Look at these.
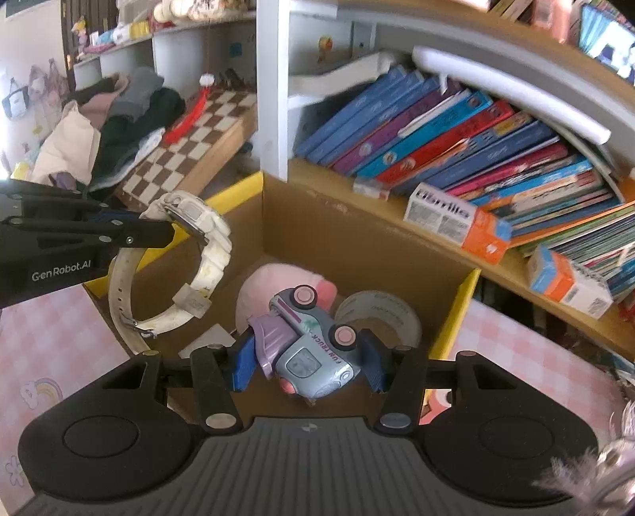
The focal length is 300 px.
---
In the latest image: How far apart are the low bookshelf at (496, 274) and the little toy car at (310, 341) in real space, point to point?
The distance from the low bookshelf at (496, 274) to the little toy car at (310, 341) is 313 mm.
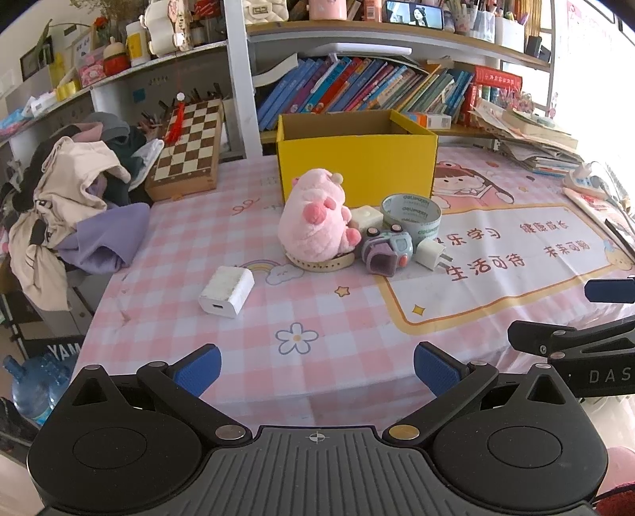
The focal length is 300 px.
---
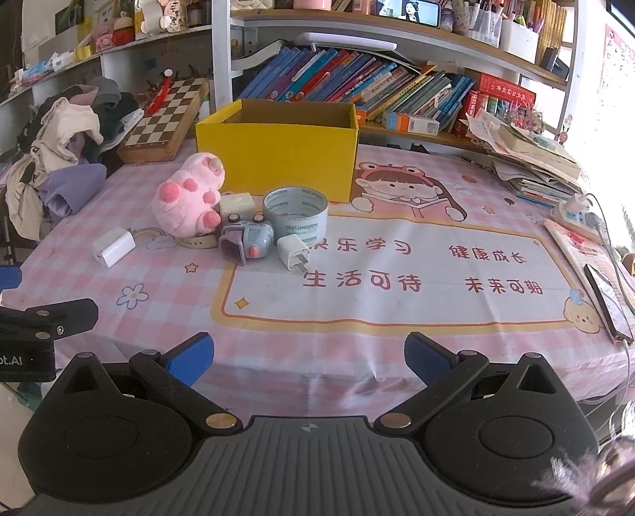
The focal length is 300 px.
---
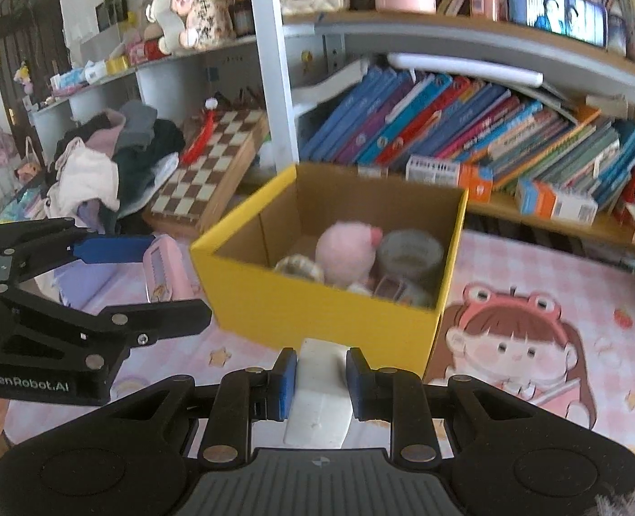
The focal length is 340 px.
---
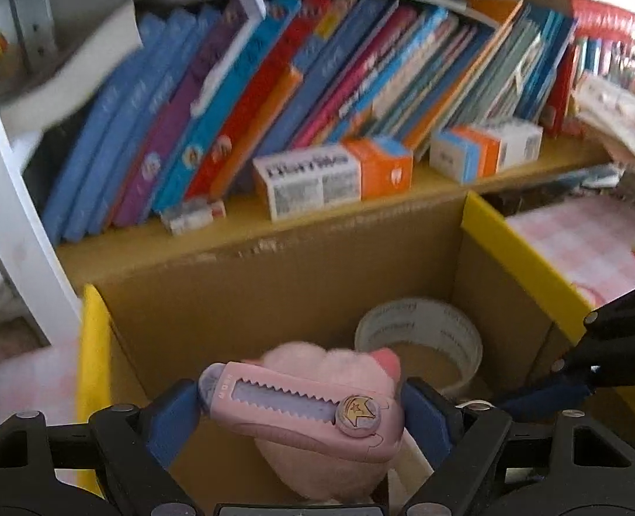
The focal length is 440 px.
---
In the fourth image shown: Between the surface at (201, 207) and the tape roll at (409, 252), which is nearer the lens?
Between the tape roll at (409, 252) and the surface at (201, 207), the one that comes first in depth is the tape roll at (409, 252).
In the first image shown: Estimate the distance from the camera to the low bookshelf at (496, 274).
Measured from the camera, the low bookshelf at (496, 274) is 325 mm away.
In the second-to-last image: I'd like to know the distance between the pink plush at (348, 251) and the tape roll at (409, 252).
The segment joining the pink plush at (348, 251) and the tape roll at (409, 252) has a length of 86 mm.
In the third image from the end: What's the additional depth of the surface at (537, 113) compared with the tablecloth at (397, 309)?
From the camera, the surface at (537, 113) is more distant than the tablecloth at (397, 309) by 293 mm.
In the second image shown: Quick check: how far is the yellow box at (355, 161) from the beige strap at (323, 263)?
The direct distance between the yellow box at (355, 161) and the beige strap at (323, 263) works out to 168 mm.
